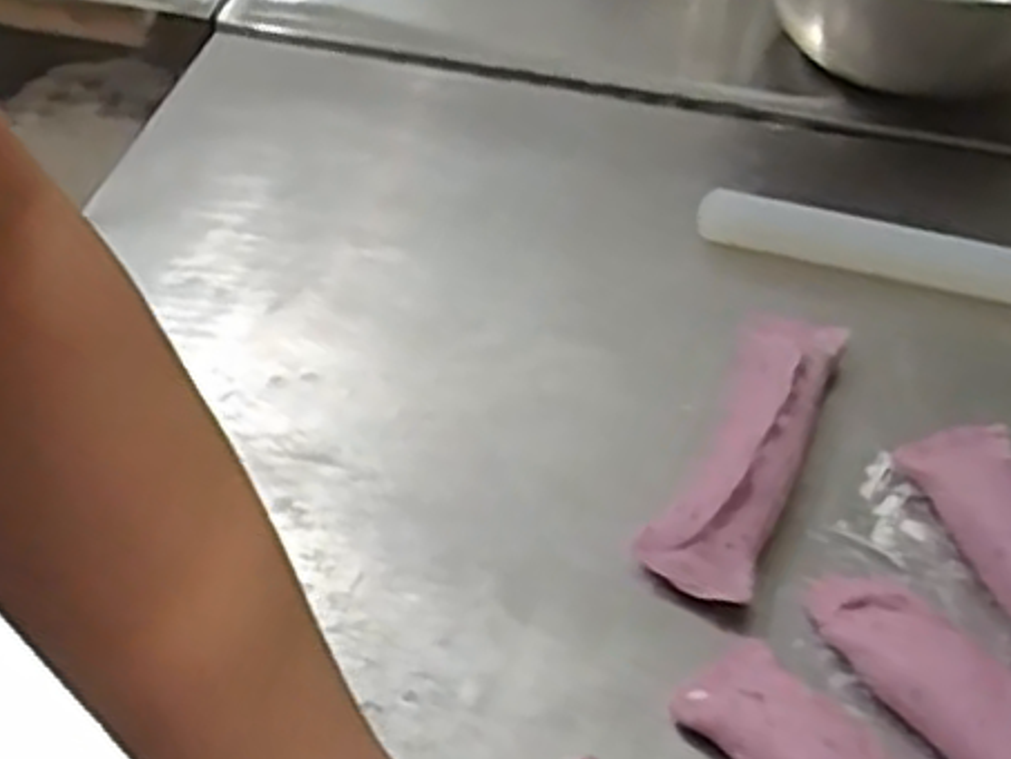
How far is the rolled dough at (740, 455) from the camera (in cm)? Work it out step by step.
Endpoints: (787, 321), (684, 596)
Real span ~ 12.5 cm
Span in the image = sqrt((787 - 684)**2 + (596 - 321)**2) = 294 px
Focal length ~ 1320 px
Depth = focal length * real span / span in the image = 1320 * 12.5 / 294 = 56.1 cm
